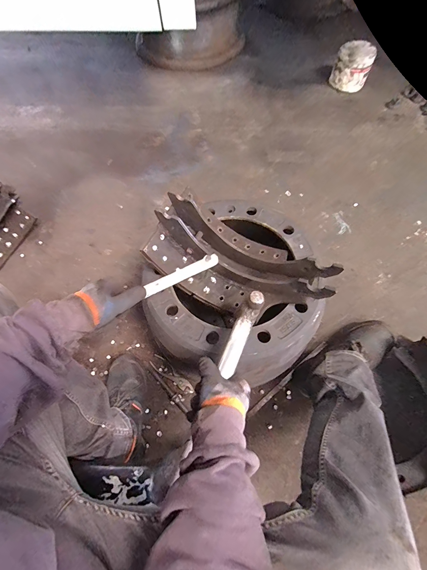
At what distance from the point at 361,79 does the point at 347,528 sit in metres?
1.685

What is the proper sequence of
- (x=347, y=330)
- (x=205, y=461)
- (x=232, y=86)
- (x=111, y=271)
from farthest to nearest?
(x=232, y=86), (x=111, y=271), (x=347, y=330), (x=205, y=461)

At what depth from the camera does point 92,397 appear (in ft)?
1.910

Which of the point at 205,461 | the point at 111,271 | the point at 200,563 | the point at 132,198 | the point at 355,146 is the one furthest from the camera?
the point at 355,146

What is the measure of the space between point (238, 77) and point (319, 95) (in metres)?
0.410

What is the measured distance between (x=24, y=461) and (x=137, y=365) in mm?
374

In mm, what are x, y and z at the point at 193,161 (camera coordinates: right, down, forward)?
(-80, -495, 1128)

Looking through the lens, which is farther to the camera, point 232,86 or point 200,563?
point 232,86

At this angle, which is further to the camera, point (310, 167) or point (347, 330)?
point (310, 167)

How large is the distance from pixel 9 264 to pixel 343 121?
1479 mm

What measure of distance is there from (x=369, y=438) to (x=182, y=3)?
4.252ft

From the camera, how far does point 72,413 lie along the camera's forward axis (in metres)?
0.512

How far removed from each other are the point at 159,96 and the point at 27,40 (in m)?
0.895

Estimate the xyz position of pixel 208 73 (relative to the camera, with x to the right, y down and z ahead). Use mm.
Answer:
(-23, -1061, 1406)

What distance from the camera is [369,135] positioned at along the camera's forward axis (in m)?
1.234

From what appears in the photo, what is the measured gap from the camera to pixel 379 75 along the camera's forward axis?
4.514 ft

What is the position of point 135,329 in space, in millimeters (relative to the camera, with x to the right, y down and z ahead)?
(-228, 130, 822)

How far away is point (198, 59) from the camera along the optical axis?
1.410 meters

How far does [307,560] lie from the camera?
0.297 m

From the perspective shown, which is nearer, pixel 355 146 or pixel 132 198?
pixel 132 198

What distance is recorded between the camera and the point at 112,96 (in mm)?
1325

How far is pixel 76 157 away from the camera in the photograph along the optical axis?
1176 millimetres

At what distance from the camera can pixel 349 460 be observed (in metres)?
0.425
